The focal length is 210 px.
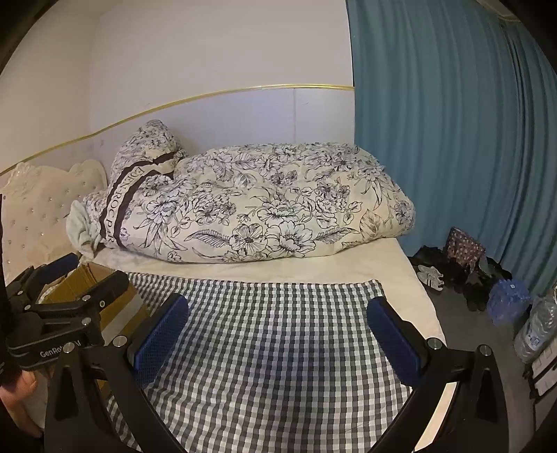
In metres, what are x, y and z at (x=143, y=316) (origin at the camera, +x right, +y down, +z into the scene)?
(-0.282, 0.174, 0.364)

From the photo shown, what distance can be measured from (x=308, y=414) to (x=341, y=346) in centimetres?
14.6

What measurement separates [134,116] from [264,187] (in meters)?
1.301

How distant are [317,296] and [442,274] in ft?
4.475

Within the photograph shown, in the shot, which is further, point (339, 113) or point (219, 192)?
point (339, 113)

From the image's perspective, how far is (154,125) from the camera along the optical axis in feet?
3.054

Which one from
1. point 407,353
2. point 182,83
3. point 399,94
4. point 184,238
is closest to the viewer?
point 407,353

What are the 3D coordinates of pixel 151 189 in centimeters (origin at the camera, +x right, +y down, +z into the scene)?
(-43.1, -15.3, 63.1)

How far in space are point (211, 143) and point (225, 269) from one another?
933 millimetres

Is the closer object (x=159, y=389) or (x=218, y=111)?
(x=159, y=389)

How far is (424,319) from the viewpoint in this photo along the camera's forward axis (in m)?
0.364

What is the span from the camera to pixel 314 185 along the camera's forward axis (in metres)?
0.650

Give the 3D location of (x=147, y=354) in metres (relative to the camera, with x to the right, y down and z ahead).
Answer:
(-0.056, 0.052, 0.069)

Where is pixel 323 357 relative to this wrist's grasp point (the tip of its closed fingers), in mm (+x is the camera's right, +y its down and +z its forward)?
(81, 188, 210)

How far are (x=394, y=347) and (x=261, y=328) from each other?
0.374 meters

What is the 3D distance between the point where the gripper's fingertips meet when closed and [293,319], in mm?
330

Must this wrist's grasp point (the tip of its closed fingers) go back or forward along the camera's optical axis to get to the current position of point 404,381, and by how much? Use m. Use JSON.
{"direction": "back", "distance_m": 0.065}

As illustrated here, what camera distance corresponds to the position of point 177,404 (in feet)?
0.827

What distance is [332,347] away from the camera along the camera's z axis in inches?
13.93

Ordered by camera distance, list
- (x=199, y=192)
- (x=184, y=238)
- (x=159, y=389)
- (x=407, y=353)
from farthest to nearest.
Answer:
(x=199, y=192), (x=184, y=238), (x=159, y=389), (x=407, y=353)

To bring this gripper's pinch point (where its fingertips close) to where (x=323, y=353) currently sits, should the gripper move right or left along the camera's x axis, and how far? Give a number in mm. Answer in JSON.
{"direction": "right", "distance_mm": 83}

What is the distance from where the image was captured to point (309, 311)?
437 mm

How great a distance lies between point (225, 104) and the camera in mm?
1074

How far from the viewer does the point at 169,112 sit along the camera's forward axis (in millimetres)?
1117

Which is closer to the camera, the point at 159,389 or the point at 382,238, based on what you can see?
the point at 159,389

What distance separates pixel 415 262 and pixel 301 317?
1383 millimetres

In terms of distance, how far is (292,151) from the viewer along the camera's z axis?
794 millimetres
